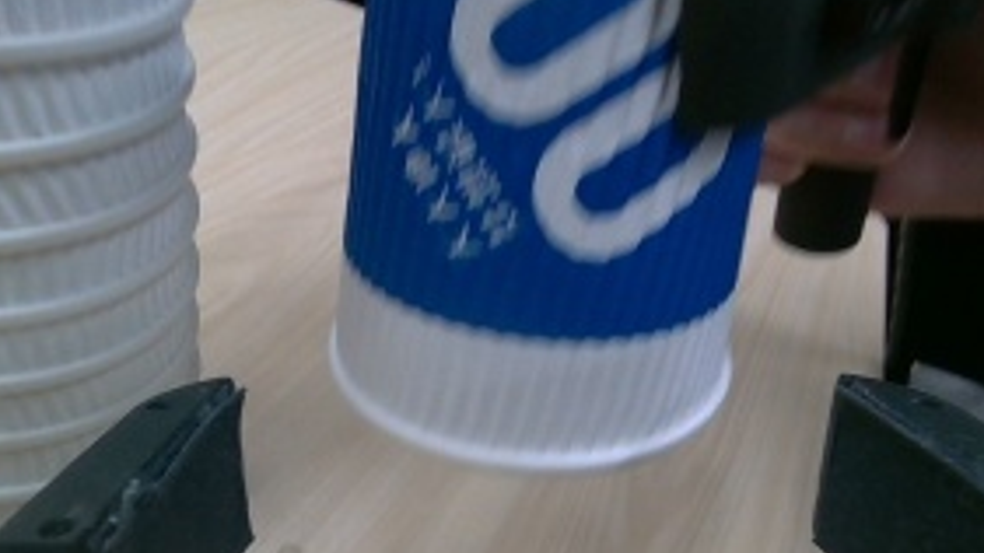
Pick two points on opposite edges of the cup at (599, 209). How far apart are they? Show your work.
True size ≈ 5.8 cm
Endpoints: (352, 185), (742, 224)
Size in the image = √((742 - 352)² + (224 - 185)²) = 392 px
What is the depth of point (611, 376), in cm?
11.3
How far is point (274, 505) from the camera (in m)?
0.203
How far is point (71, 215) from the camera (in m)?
0.122
